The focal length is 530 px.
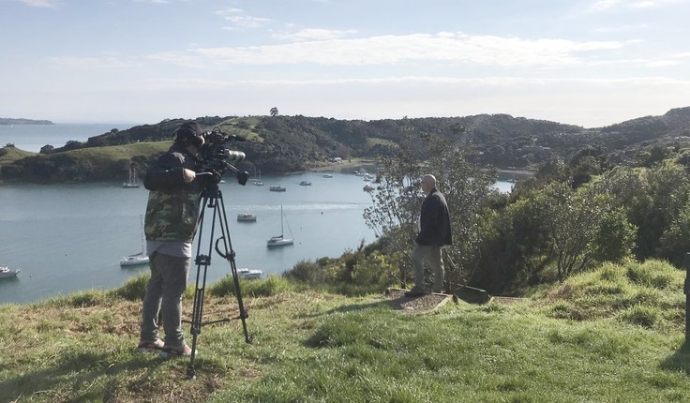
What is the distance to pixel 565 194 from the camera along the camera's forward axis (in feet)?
53.1

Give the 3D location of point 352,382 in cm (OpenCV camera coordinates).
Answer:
(6, 130, 379)

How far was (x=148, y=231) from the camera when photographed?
4.20 meters

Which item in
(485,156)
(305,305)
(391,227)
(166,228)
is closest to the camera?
(166,228)

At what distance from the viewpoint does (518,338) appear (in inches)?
198

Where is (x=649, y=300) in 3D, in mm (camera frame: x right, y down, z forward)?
(3682, 1197, 6418)

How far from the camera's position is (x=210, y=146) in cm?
463

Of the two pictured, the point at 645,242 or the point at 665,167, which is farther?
the point at 665,167

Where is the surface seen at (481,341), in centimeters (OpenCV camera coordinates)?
(126, 130, 491)

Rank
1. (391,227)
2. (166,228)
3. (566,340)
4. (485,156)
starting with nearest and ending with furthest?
1. (166,228)
2. (566,340)
3. (391,227)
4. (485,156)

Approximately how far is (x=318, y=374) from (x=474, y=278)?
17301 millimetres

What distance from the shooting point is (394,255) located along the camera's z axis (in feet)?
54.7

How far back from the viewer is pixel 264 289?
8.36 metres

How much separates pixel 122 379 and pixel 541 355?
339cm

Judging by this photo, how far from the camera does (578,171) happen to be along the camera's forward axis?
1470 inches

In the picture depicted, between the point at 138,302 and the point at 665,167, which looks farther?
the point at 665,167

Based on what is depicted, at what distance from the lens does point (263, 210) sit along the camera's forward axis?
2756 inches

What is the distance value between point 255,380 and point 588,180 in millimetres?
35496

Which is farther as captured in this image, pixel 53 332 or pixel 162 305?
pixel 53 332

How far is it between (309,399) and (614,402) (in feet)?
6.90

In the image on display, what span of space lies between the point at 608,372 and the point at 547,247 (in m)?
16.6

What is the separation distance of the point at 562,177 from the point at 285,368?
2761 centimetres

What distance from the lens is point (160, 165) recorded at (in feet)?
13.7
